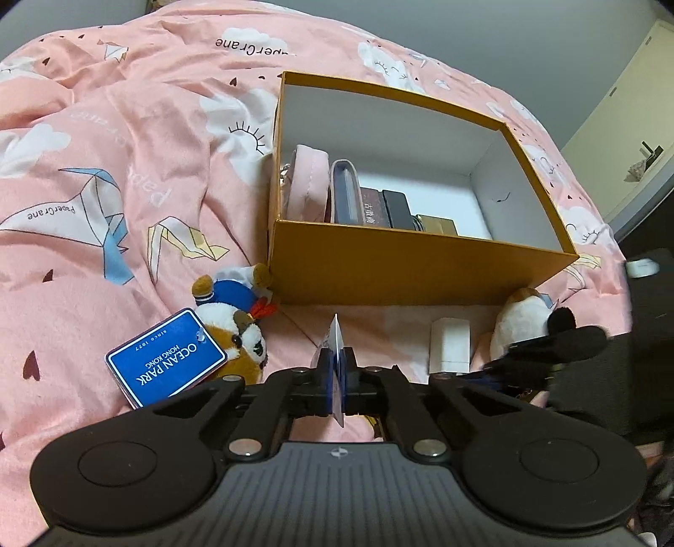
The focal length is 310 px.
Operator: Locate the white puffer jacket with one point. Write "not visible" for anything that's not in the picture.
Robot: not visible
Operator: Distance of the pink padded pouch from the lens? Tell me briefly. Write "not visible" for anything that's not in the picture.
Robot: 0.192 meters or so.
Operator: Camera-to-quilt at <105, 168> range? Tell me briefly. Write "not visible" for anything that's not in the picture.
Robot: I'd estimate 0.188 meters.
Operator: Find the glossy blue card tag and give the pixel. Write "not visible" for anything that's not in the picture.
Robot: <167, 362>
